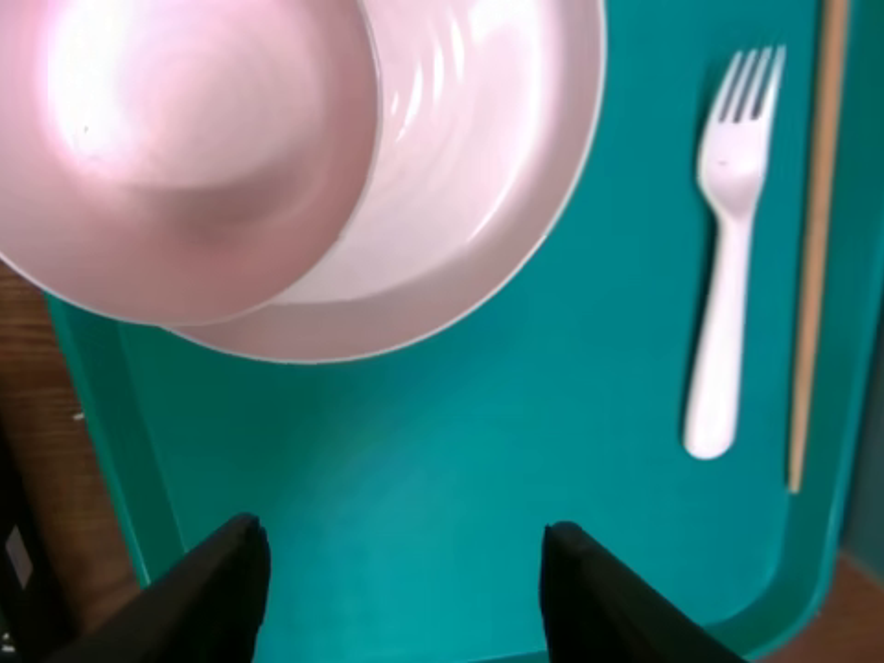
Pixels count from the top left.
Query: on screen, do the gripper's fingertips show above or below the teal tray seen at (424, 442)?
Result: Below.
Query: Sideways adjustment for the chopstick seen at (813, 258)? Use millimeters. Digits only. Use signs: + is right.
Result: +157
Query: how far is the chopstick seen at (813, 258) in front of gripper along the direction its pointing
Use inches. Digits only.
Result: 5.8
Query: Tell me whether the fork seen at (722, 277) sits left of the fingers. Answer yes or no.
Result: No.
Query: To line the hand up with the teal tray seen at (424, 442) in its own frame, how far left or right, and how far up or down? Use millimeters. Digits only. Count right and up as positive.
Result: (+8, -78)
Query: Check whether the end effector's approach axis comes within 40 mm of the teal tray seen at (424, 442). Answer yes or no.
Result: No.
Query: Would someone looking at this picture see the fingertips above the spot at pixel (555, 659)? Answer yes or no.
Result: Yes.
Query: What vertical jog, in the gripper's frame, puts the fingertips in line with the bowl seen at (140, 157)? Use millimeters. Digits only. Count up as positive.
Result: +38
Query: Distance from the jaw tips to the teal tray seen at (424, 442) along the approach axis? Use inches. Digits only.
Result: 5.2
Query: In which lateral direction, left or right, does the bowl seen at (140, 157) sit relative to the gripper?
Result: left
